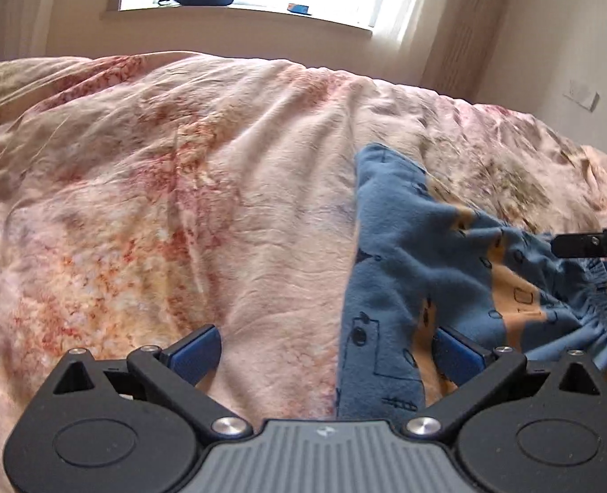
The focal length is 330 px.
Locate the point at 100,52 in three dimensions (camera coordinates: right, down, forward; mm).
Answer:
(-970, -901, 1142)

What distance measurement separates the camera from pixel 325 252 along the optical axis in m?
0.195

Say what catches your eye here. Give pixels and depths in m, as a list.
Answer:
- blue pants (412, 261): 0.157 m
- windowsill (264, 11): 1.224 m

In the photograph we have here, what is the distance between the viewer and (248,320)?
15.3 centimetres

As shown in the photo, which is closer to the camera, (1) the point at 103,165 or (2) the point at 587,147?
(1) the point at 103,165

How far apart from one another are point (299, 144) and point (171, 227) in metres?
0.133

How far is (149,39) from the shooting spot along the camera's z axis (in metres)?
1.183

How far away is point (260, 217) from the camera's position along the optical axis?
20.3 centimetres

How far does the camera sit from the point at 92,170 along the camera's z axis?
212 millimetres

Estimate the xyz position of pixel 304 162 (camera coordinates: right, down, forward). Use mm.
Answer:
(0, -65, 252)

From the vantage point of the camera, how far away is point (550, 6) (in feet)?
2.830

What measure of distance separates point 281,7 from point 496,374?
1.960m

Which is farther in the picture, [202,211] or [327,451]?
[202,211]

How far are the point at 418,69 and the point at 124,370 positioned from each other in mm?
1670

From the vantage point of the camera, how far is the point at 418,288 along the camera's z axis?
15.0cm

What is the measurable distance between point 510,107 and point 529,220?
4.480ft

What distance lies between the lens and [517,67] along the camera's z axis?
115.1cm
